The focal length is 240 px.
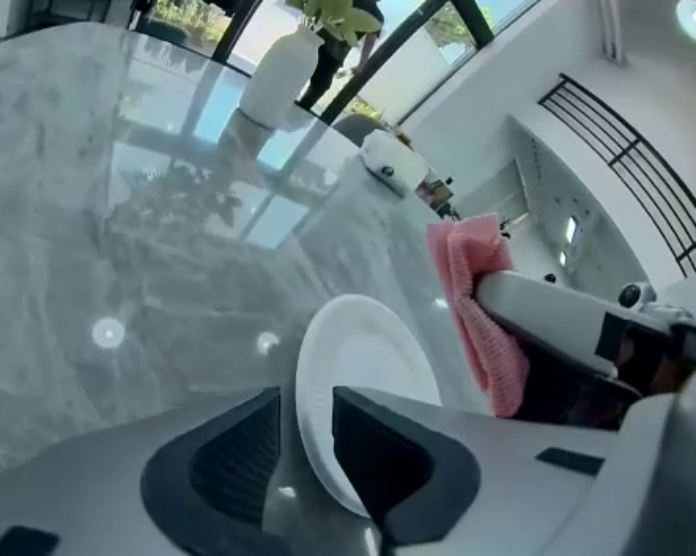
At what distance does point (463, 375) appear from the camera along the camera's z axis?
29.3cm

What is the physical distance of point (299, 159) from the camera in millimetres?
275

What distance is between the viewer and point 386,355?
0.188m

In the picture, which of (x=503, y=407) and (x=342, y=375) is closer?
(x=503, y=407)

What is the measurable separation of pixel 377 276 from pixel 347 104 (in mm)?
3408

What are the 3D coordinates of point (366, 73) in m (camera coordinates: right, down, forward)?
(0.315, -2.567, 2.452)

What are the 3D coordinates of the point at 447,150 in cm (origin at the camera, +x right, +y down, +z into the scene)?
(164.2, -200.8, 345.7)

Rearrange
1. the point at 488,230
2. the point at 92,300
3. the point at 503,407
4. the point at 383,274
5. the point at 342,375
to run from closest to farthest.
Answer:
the point at 92,300
the point at 503,407
the point at 488,230
the point at 342,375
the point at 383,274

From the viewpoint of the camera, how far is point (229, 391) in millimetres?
95

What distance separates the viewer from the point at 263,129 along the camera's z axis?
0.254 metres

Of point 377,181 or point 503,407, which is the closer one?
point 503,407

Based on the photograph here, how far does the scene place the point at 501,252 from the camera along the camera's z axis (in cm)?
12.0

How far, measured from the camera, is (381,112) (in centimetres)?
299.1

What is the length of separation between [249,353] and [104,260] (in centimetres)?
8.6

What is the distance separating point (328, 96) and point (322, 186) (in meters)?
3.269

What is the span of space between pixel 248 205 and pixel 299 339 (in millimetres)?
109

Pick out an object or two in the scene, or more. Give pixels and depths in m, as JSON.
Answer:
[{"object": "cloth", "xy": [492, 348], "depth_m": 0.108}, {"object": "small white plate", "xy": [358, 378], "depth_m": 0.156}]

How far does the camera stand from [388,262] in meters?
0.293
